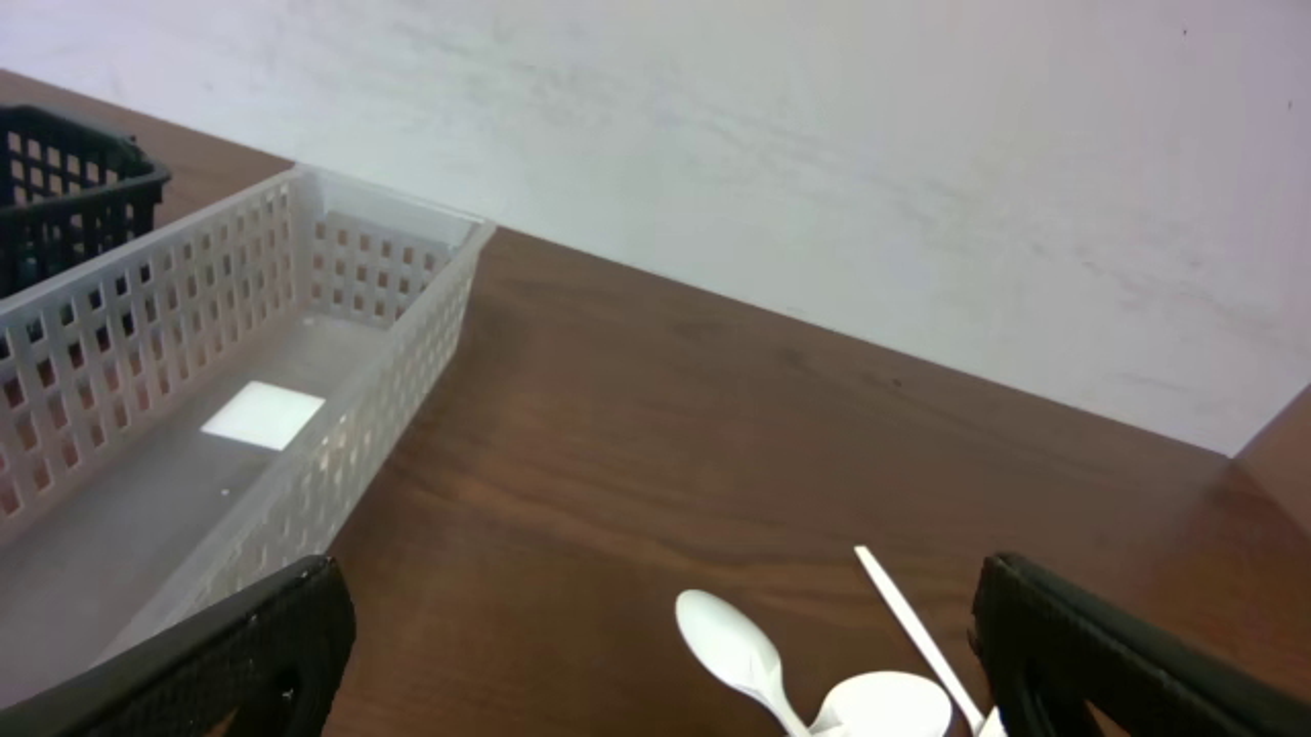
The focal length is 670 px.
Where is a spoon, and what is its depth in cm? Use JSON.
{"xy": [734, 652], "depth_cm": 29.2}
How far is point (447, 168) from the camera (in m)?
0.59
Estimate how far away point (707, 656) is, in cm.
29.0
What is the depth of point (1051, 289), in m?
0.58
